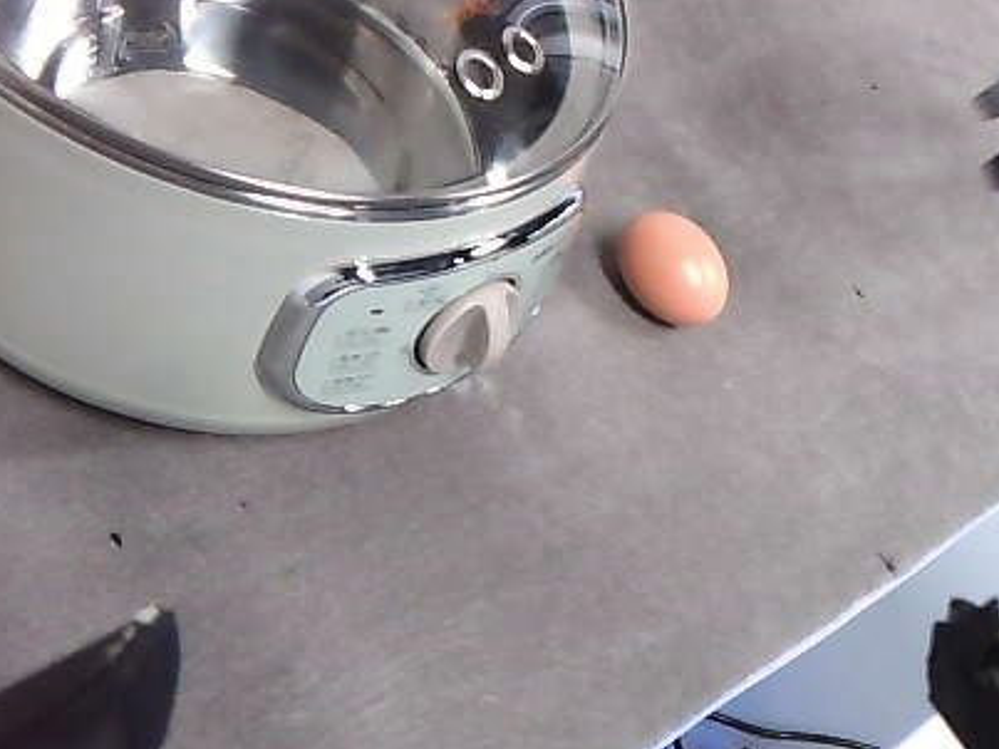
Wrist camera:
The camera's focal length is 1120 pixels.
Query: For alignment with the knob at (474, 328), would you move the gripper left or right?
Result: For the knob at (474, 328), it's left.
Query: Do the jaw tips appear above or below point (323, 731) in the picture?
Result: In the picture, the jaw tips are above point (323, 731).
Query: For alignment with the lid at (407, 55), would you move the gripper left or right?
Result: For the lid at (407, 55), it's left.
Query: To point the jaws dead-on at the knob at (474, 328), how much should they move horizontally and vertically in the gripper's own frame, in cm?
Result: Shift 2.8 centimetres left and 2.9 centimetres down.
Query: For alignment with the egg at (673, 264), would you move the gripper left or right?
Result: For the egg at (673, 264), it's right.
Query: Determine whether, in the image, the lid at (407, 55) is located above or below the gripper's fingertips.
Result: The lid at (407, 55) appears above the gripper's fingertips in the image.
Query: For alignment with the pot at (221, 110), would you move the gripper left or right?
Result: For the pot at (221, 110), it's left.
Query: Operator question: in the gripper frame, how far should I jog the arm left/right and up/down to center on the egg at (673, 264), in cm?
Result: Move the gripper 5.2 centimetres right and 4.5 centimetres down.
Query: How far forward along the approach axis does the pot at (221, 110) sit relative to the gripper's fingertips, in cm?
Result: Something like 36.9 centimetres.
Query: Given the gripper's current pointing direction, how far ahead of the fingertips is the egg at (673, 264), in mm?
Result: About 397 millimetres, forward only.
